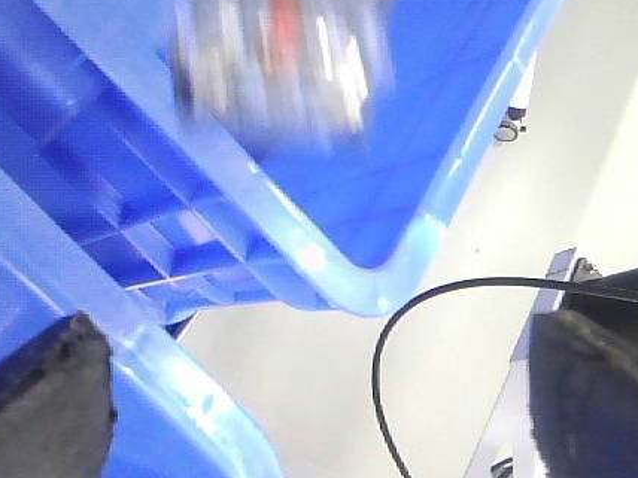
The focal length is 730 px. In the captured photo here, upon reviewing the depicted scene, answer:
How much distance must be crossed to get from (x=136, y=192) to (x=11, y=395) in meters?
0.17

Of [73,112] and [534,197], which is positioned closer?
[73,112]

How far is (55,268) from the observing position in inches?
6.67

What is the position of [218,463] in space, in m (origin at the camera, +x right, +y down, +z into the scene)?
(-0.025, 0.056, 0.189)

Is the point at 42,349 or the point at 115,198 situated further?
the point at 115,198

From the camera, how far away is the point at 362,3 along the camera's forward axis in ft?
0.43

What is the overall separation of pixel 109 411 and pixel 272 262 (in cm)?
11.8

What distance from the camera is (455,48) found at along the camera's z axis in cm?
34.2

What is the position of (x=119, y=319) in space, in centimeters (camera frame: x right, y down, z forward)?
(-4.8, 1.9, 17.7)

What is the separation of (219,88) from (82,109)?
0.09 metres

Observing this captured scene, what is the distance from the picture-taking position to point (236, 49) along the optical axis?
4.95 inches

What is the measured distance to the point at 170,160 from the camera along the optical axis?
0.22 metres

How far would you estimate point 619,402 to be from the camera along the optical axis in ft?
0.30

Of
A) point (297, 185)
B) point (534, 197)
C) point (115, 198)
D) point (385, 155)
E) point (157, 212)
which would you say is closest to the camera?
point (157, 212)

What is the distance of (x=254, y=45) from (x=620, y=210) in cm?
196.3

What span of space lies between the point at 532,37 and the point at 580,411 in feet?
0.80

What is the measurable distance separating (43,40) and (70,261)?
0.06m

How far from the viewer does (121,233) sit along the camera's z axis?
26.1 centimetres

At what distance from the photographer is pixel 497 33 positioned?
12.60 inches

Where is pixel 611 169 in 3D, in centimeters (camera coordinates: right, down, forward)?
(77.5, -18.6, 193.9)

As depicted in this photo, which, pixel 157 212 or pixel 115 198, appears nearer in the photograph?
pixel 157 212

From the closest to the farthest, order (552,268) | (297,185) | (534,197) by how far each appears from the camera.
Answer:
(297,185) < (552,268) < (534,197)

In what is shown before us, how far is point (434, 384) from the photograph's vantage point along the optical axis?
1.40m
